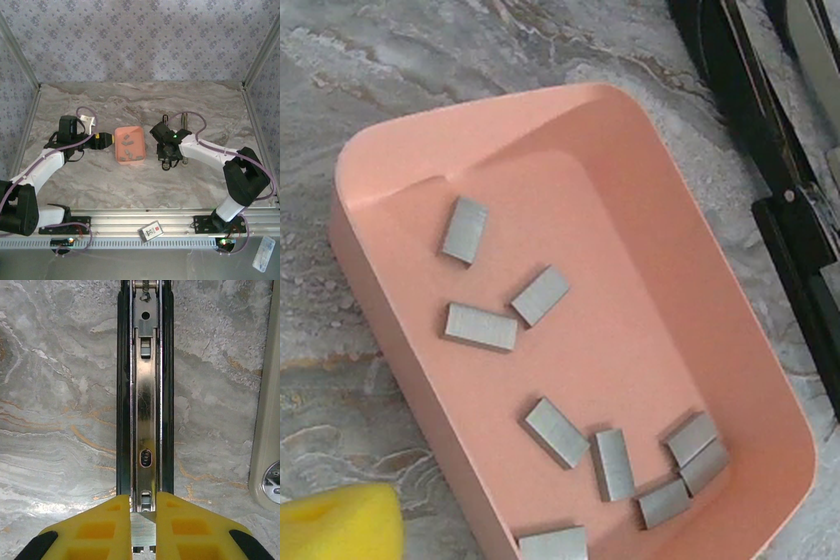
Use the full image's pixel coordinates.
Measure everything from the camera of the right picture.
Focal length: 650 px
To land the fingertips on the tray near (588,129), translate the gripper 2.1 cm to the left, 1.0 cm up and 20.4 cm forward.
